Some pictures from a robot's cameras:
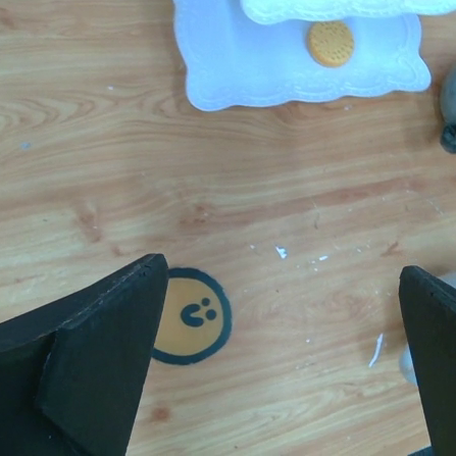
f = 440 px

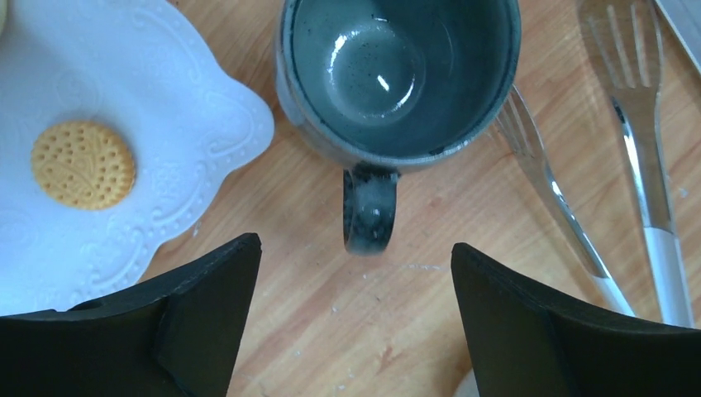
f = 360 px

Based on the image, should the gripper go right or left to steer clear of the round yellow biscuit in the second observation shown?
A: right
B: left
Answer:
A
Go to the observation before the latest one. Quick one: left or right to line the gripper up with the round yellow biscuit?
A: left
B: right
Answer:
B
